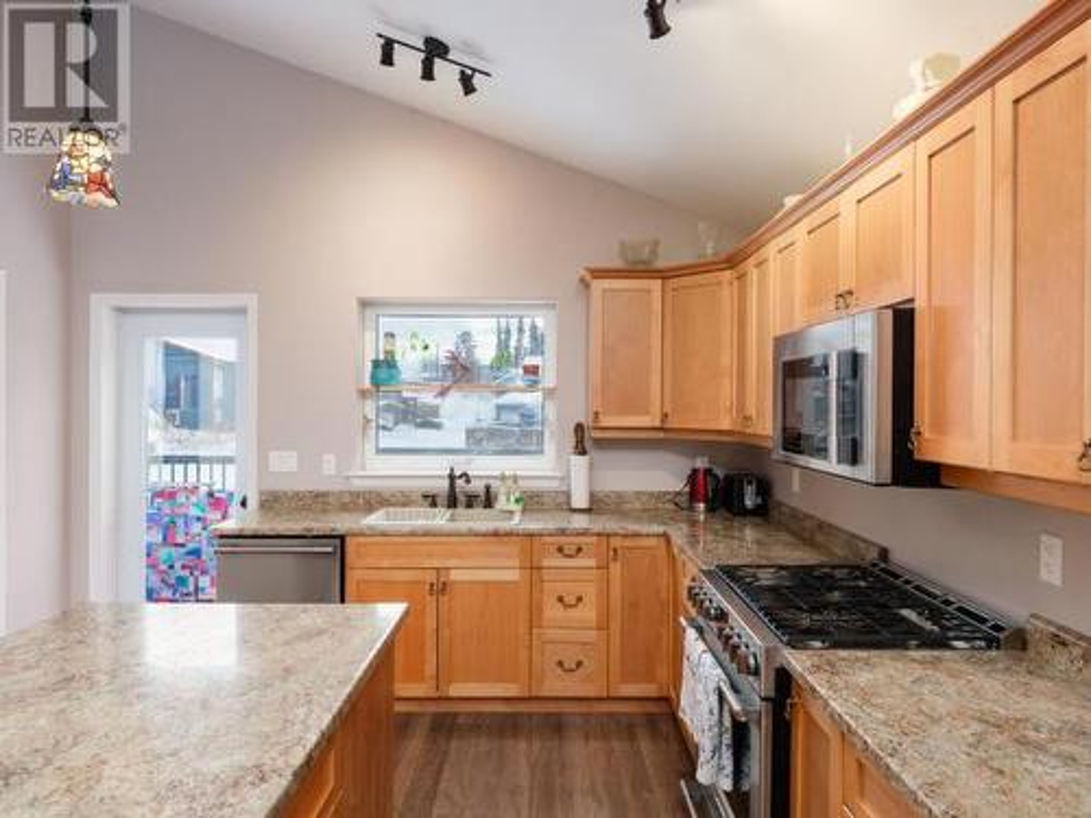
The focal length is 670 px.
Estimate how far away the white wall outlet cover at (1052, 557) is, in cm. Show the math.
Edges: (1051, 535), (1050, 585)
True size ≈ 12.3 cm
Apparent size = √((1051 − 1050)² + (585 − 535)²) = 50 px
Distance = focal length × true size ÷ apparent size = 670 × 12.3 ÷ 50 = 164.8 cm
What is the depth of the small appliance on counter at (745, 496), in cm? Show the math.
Edges: (720, 493), (770, 493)
True size ≈ 26.3 cm
Apparent size = 770 − 720 = 50 px
Distance = focal length × true size ÷ apparent size = 670 × 26.3 ÷ 50 = 352.4 cm
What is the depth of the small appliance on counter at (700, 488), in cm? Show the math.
Edges: (699, 457), (699, 512)
True size ≈ 29.7 cm
Apparent size = 512 − 457 = 55 px
Distance = focal length × true size ÷ apparent size = 670 × 29.7 ÷ 55 = 361.8 cm
